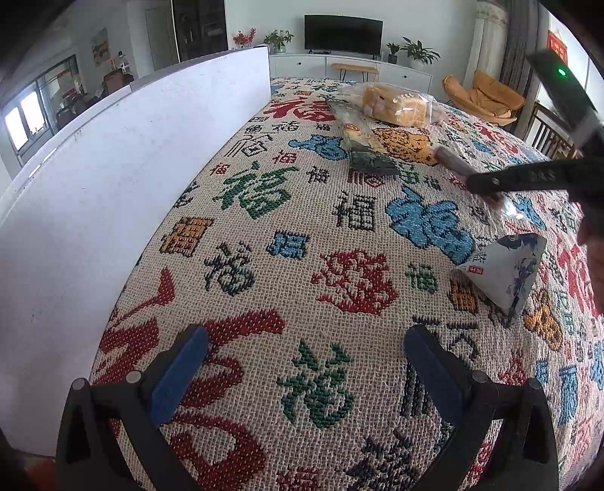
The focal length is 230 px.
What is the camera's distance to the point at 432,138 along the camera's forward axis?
245 millimetres

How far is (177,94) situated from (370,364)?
219 millimetres

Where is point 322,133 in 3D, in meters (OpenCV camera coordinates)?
(0.019, -0.141, 0.232)

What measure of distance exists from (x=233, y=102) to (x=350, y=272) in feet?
0.73

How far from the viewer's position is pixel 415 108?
0.24 m

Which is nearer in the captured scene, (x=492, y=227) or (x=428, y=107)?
(x=492, y=227)

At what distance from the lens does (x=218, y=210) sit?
16.1 cm

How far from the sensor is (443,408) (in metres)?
0.06

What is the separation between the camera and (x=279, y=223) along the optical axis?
0.15 m

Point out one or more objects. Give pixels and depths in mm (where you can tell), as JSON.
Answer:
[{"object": "triangular blue-and-white packet", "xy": [506, 272]}, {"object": "cloth", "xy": [264, 264], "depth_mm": 134}]

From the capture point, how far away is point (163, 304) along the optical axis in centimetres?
11.7

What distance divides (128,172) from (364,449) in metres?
0.20

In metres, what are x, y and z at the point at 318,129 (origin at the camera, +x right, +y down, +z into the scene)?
(0.015, -0.151, 0.238)

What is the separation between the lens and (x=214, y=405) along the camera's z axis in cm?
8.8

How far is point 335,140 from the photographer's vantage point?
0.22 meters

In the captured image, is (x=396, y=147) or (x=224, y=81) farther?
(x=396, y=147)

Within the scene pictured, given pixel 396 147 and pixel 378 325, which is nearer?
pixel 378 325

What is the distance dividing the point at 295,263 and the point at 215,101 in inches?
7.13
